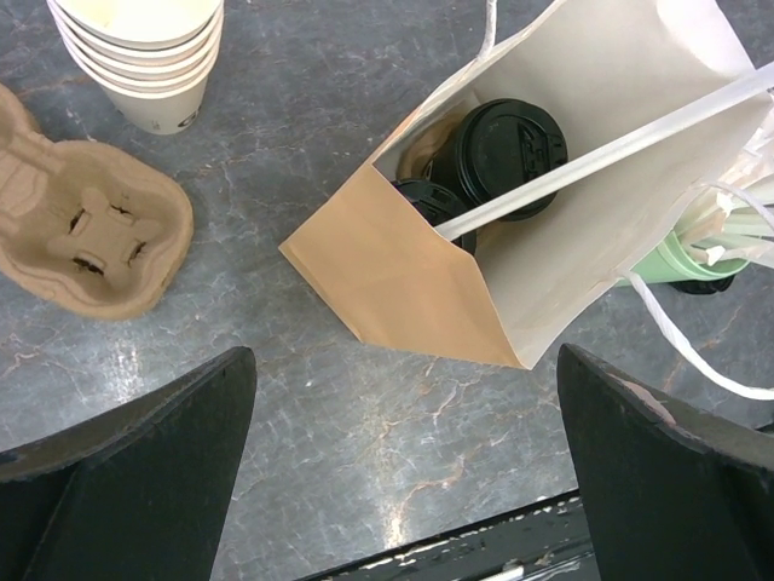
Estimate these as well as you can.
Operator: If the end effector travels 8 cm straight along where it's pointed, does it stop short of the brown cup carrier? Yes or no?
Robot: yes
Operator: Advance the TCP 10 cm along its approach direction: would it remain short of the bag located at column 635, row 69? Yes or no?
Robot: yes
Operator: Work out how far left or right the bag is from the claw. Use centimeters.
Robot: 14.1 cm right
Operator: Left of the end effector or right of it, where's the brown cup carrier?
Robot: left
